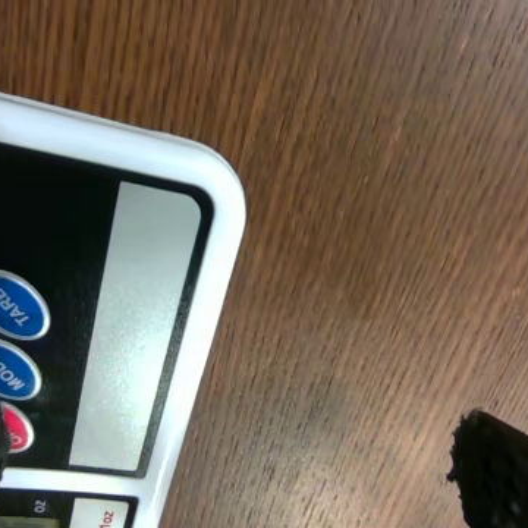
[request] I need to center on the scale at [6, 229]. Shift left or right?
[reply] left
